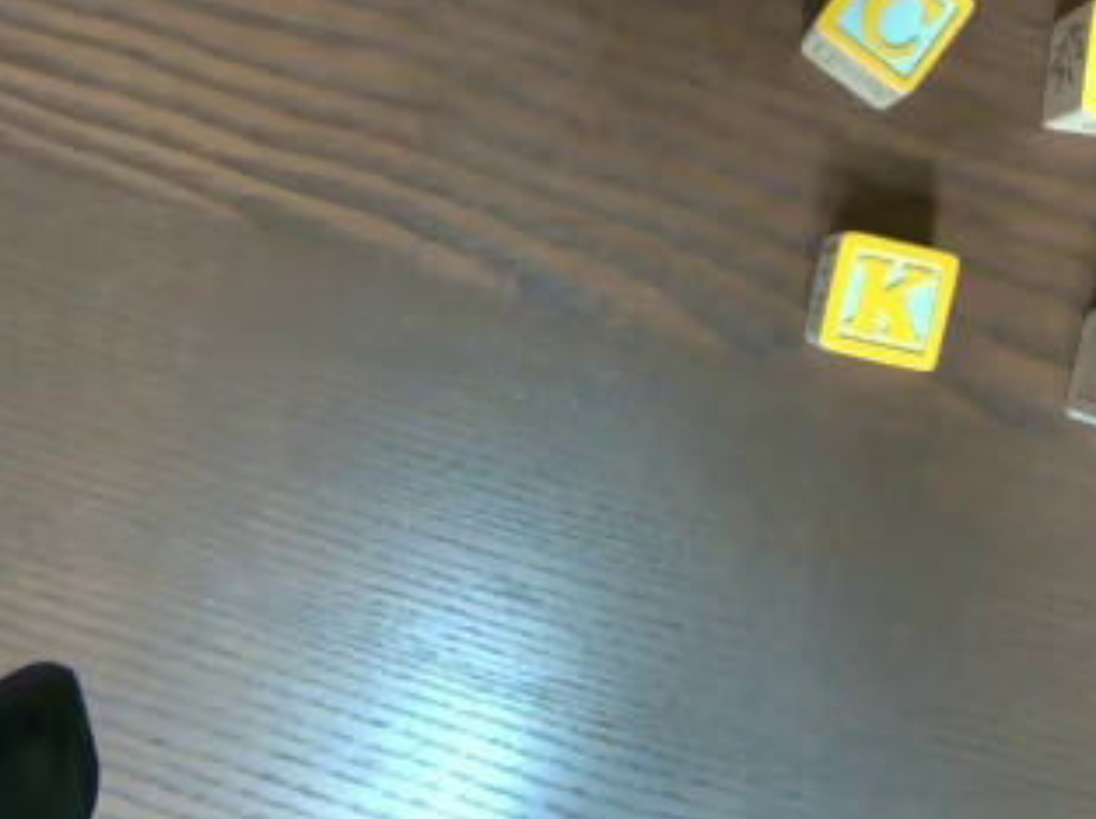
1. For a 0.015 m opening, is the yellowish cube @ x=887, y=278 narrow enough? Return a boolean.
false
